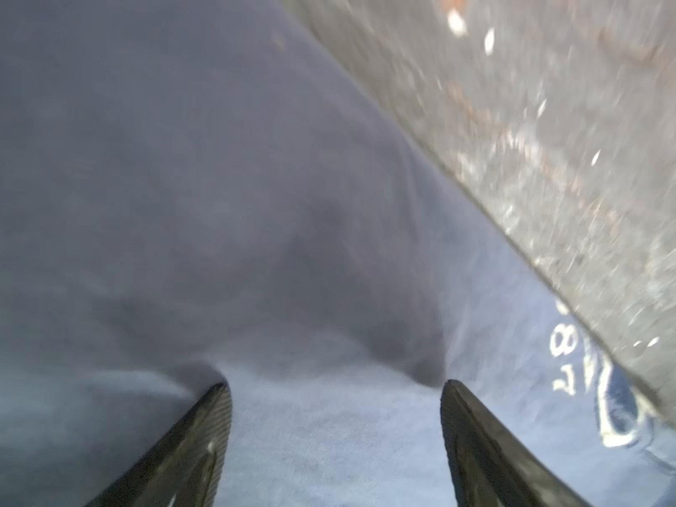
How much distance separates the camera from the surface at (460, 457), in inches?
3.3 inches.

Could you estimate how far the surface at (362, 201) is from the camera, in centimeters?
9.7 centimeters.

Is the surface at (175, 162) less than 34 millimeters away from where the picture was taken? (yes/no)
No.

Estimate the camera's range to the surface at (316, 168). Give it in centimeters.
9.0 centimeters.

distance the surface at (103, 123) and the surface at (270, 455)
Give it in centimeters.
11.4 centimeters.

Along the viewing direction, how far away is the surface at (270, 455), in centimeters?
10.9 centimeters.

